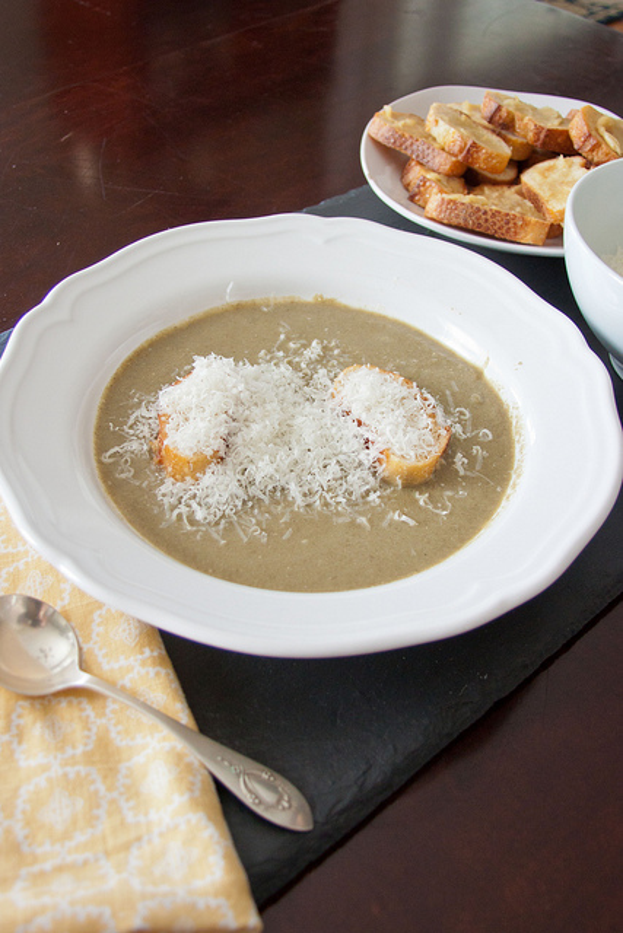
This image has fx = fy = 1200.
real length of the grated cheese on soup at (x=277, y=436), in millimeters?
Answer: About 123mm, I think.
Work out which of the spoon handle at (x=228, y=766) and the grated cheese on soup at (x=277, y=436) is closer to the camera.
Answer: The spoon handle is closer to the camera.
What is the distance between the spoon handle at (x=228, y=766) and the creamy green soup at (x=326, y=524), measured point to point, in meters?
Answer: They're about 0.116m apart.
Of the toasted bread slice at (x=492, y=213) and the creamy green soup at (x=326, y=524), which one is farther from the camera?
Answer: The farther one is the toasted bread slice.
